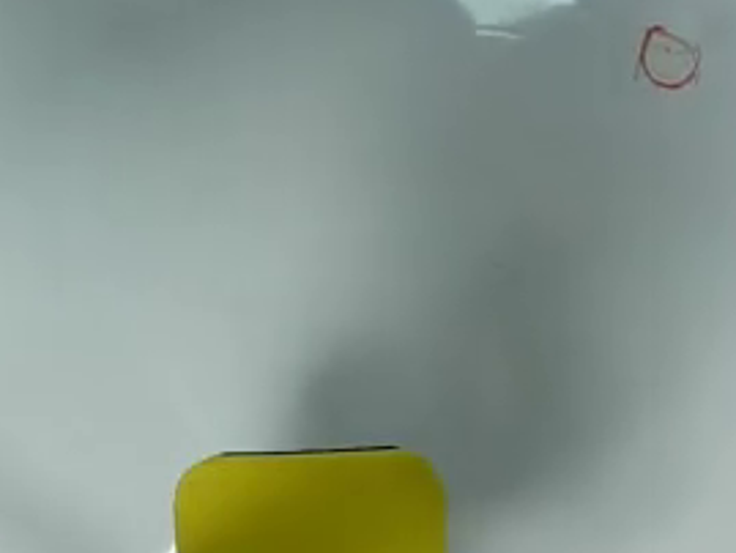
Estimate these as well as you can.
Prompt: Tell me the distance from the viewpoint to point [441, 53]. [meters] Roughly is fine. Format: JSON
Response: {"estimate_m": 0.21}

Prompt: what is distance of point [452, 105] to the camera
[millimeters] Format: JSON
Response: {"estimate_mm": 203}

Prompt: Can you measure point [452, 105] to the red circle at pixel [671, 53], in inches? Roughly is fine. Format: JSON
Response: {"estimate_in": 4}

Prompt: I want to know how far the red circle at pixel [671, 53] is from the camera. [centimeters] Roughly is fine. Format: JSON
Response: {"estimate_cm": 22}

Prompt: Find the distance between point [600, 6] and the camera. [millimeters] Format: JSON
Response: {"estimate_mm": 222}

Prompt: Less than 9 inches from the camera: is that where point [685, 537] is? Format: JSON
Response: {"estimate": true}

